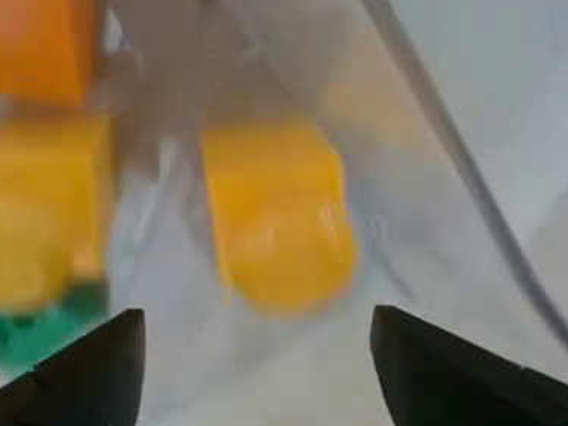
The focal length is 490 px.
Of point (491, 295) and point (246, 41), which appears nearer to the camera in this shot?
point (246, 41)

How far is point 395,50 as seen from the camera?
0.144 metres

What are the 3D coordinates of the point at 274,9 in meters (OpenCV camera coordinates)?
(-0.003, -0.053, 0.131)

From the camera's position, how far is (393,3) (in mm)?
138

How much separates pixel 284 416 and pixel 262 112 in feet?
0.433

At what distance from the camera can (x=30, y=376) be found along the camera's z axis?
2.61 inches

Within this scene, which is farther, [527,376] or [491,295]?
[491,295]

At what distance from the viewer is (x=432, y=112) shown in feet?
0.512

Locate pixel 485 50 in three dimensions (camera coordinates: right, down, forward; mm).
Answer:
(56, -46, 151)

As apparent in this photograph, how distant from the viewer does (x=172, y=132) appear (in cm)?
13.9

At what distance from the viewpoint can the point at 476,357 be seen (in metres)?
0.082

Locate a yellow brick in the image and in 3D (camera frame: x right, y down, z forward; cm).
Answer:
[278,219], at (-0.1, 0.1, 9.9)

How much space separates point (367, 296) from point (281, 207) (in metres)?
0.095

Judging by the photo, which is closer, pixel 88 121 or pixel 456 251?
pixel 88 121

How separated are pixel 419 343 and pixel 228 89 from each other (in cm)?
8.5

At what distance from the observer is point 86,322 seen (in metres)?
0.133

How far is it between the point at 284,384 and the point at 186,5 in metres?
0.145

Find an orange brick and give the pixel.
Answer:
(3, 29)

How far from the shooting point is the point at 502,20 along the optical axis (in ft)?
0.485
